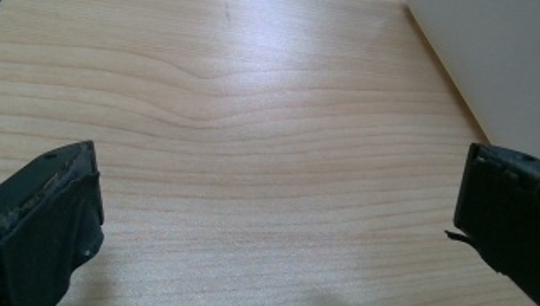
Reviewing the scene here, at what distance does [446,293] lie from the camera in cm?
12.8

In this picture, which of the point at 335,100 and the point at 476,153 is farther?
the point at 335,100

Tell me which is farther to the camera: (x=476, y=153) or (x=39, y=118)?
(x=39, y=118)

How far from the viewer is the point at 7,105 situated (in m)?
0.122

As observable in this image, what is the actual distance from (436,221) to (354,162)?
38mm

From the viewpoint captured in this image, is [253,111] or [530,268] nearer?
[530,268]

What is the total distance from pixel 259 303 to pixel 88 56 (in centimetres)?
11.8

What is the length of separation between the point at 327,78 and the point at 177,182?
0.317 feet

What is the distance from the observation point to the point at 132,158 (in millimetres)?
124

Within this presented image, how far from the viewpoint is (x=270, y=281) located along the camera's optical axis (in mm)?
112

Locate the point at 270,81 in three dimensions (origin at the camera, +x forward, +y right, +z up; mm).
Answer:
(169, 0, 33)

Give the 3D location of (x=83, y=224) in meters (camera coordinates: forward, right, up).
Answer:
(0.074, -0.039, -0.015)

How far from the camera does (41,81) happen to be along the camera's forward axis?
0.433ft

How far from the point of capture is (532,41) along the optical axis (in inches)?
6.35

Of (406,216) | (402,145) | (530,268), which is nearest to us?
(530,268)

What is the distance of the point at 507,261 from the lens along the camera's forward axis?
85 mm

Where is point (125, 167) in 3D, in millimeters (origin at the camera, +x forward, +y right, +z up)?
(121, -49, -5)

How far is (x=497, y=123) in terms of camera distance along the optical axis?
0.177 m

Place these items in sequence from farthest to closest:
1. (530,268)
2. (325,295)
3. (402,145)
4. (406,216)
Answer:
1. (402,145)
2. (406,216)
3. (325,295)
4. (530,268)

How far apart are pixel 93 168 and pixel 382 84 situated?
0.508ft

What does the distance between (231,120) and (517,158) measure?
0.096m

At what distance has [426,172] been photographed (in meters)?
0.162

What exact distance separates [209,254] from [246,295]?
0.64 inches
